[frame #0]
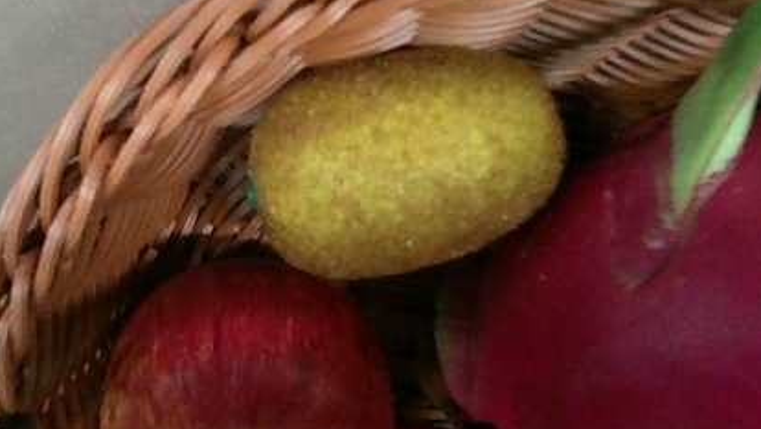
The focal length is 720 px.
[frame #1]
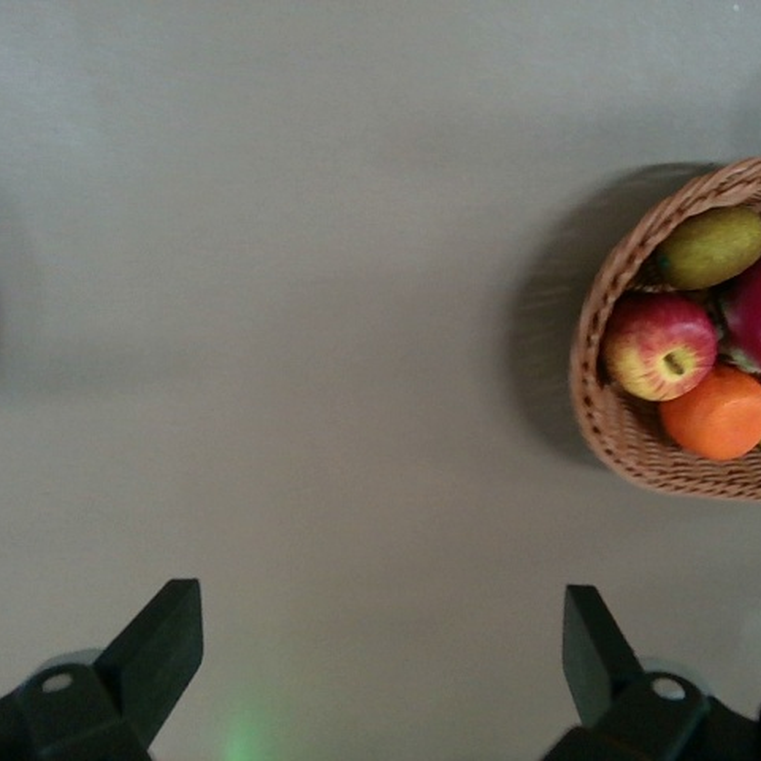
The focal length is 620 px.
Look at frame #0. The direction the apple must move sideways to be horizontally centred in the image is right.
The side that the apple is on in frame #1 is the right.
